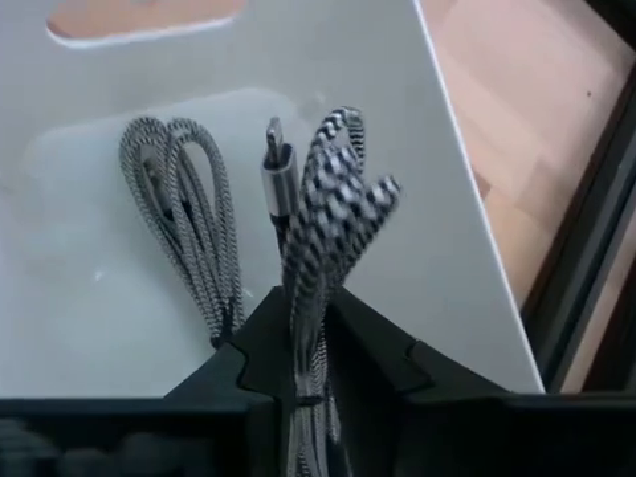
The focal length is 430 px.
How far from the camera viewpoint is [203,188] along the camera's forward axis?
16.0cm

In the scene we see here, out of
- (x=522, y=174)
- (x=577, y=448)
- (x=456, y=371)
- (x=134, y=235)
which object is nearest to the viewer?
(x=577, y=448)

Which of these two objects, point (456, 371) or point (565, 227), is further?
point (565, 227)

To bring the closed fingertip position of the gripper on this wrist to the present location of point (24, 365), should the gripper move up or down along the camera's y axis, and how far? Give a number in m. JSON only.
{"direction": "down", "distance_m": 0.028}

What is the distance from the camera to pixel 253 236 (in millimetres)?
176

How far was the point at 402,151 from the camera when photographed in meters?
0.152

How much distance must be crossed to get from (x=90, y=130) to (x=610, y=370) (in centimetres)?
27.6

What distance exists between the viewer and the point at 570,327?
0.714 ft

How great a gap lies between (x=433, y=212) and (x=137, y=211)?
0.361 ft

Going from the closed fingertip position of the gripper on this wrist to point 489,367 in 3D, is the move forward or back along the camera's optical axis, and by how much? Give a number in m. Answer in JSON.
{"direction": "forward", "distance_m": 0.032}

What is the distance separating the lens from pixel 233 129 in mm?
179

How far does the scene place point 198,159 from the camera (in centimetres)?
17.1

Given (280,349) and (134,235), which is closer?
(280,349)

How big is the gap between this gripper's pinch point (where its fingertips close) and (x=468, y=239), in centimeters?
5.4

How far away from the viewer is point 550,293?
0.225 metres

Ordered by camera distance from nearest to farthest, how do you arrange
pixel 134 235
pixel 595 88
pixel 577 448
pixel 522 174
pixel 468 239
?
pixel 577 448 < pixel 468 239 < pixel 134 235 < pixel 522 174 < pixel 595 88

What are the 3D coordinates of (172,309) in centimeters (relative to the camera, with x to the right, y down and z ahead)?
(-5.7, 2.8, 16.5)

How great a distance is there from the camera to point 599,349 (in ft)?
0.807

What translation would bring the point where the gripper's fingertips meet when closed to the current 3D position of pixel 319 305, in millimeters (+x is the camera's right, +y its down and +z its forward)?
(0, -5, -25)

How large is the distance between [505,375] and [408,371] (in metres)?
0.083

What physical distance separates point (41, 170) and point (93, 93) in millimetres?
36

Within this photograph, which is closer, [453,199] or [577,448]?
[577,448]

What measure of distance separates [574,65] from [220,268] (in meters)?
0.239

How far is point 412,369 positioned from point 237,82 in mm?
154

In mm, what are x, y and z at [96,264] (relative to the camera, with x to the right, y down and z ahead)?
(-85, 10, 157)

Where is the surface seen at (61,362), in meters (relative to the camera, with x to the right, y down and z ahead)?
(-0.094, 0.046, 0.149)

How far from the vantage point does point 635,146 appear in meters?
0.245
